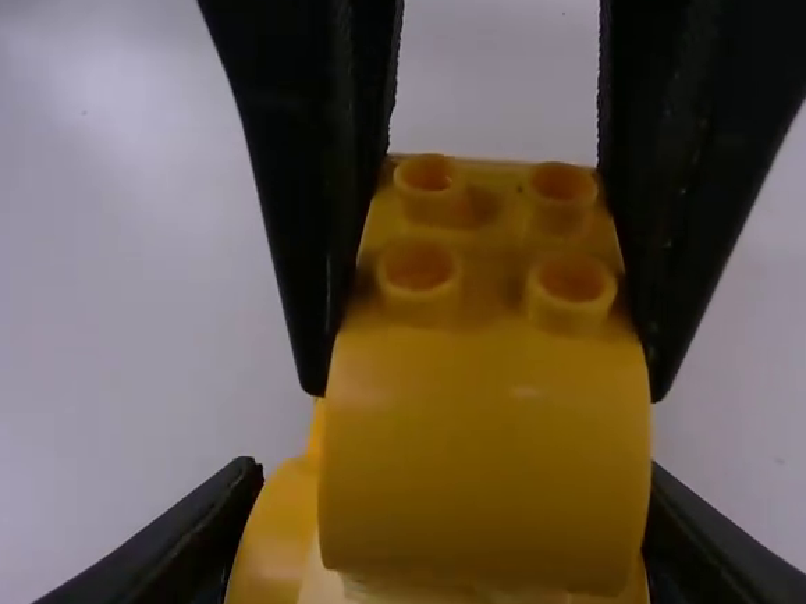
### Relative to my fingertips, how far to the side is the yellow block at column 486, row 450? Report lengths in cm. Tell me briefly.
Estimate: 0.4 centimeters right.

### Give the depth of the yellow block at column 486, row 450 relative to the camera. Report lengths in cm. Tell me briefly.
It's roughly 5.2 centimeters from the lens.

